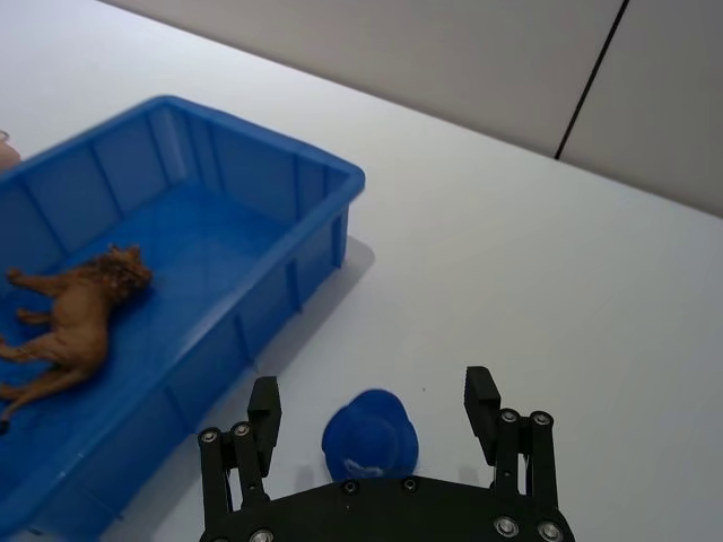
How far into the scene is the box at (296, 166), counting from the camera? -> About 29.4 centimeters
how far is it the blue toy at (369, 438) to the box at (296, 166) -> About 18.2 centimeters
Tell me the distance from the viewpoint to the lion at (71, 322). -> About 23.7 centimeters
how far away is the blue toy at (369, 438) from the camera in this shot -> About 18.9 centimeters
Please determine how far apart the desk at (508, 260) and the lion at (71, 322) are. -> About 28.4 centimeters
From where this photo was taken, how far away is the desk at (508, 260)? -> About 33.1 centimeters
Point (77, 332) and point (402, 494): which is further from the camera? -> Point (77, 332)
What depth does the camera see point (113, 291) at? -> About 25.8 centimeters
